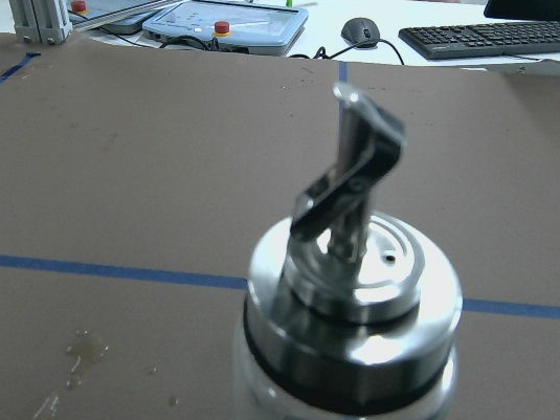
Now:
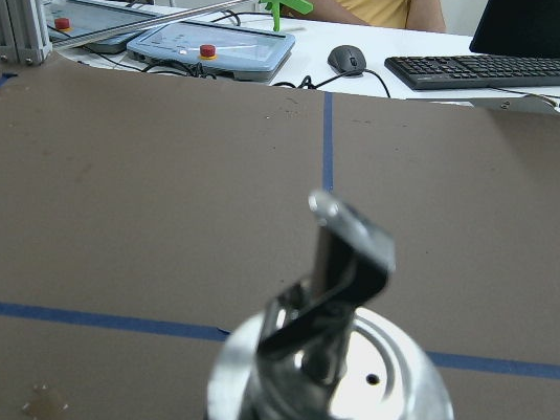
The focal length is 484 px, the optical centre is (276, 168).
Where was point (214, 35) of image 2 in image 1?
[227, 12]
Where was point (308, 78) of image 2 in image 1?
[322, 49]
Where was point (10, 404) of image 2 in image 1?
[56, 347]
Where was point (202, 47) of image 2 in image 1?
[216, 24]
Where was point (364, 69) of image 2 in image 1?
[378, 39]
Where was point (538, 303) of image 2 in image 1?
[552, 252]
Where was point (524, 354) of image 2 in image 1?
[538, 298]
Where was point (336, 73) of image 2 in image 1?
[350, 45]
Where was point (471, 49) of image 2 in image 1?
[485, 14]
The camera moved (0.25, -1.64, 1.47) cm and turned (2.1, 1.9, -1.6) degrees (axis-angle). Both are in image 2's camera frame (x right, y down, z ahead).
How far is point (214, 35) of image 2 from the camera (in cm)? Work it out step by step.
Same point in image 1: (227, 12)
Lens distortion: small
With the camera's turn undone = (227, 12) rotated by (-2.1, -1.9, 1.6) degrees = (215, 29)
Parallax in y = 29 - 35 = -6 px, too small to triangulate
Depth by eye ≈ 102.7 cm
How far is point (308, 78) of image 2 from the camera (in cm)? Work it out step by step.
Same point in image 1: (322, 49)
Lens distortion: small
With the camera's turn undone = (322, 49) rotated by (-2.1, -1.9, 1.6) degrees = (309, 69)
Parallax in y = 69 - 78 = -9 px, too small to triangulate
Depth by eye ≈ 70.2 cm
